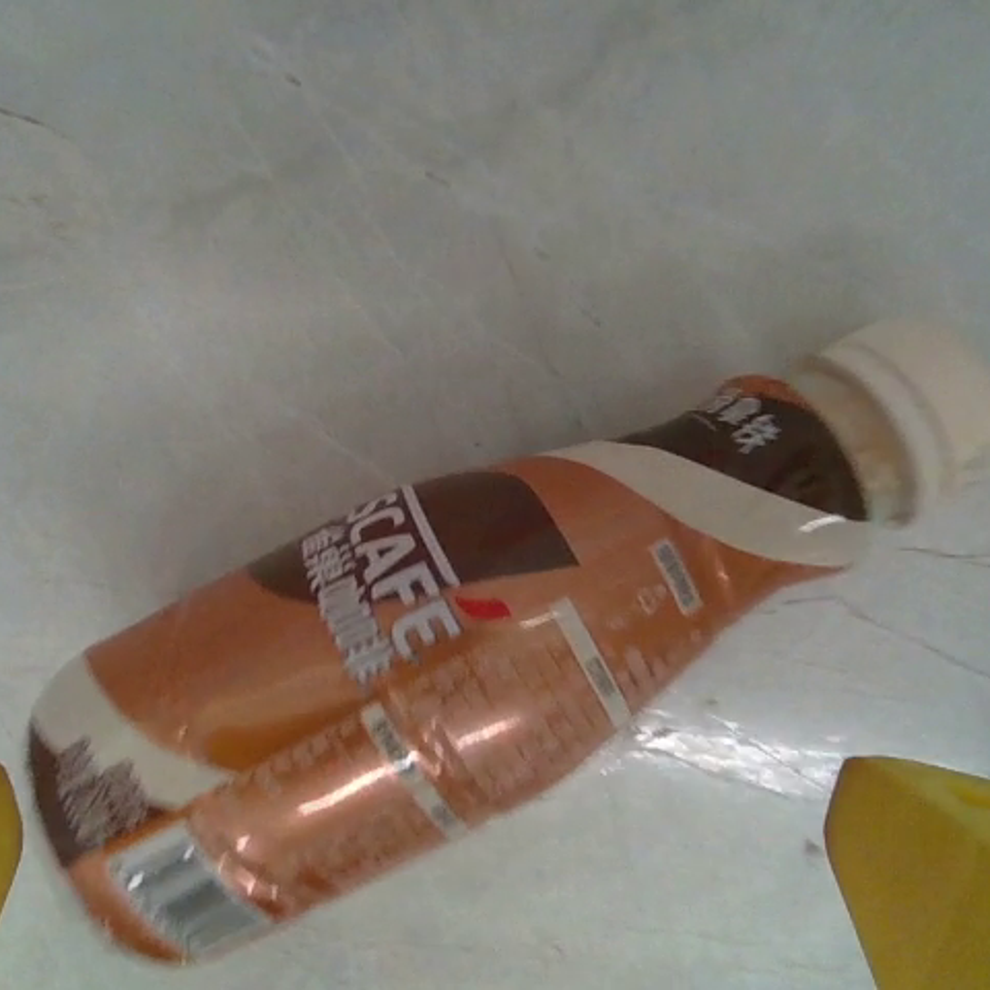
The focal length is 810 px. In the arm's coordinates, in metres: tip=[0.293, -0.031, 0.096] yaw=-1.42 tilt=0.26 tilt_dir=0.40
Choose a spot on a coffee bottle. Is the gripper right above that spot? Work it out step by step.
Coffee bottle: at (448, 661)
Spot straight below the gripper: (430, 713)
Offset right in the picture ≈ 0.002 m
Offset up in the picture ≈ 0.008 m
Picture right, in the arm's axes = (cos(yaw), sin(yaw)) = (cos(-1.42), sin(-1.42)) = (0.150, -0.989)
Picture up, in the arm's axes = (-sin(yaw), cos(yaw)) = (0.989, 0.150)
Move = offset right × picture right + offset up × picture up = 0.002 × (0.150, -0.989) + 0.008 × (0.989, 0.150) = (0.008, -0.001) m
Target = tip + move = (0.293, -0.031) + (0.008, -0.001) = (0.301, -0.032) m
Length of the move = √(0.008² + (-0.001)²) = 0.008 m
Lined up (within 0.02 m)? 0.008 < 0.02, so yes
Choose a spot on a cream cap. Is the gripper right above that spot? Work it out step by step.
Cream cap: at (904, 403)
Spot straight below the gripper: (430, 713)
Offset right in the picture ≈ 0.075 m
Offset up in the picture ≈ 0.042 m
Picture right, in the arm's axes = (cos(yaw), sin(yaw)) = (cos(-1.42), sin(-1.42)) = (0.150, -0.989)
Picture up, in the arm's axes = (-sin(yaw), cos(yaw)) = (0.989, 0.150)
Move = offset right × picture right + offset up × picture up = 0.075 × (0.150, -0.989) + 0.042 × (0.989, 0.150) = (0.053, -0.068) m
Target = tip + move = (0.293, -0.031) + (0.053, -0.068) = (0.346, -0.099) m
Length of the move = √(0.053² + (-0.068)²) = 0.086 m
Lined up (within 0.02 m)? 0.086 ≥ 0.02, so no
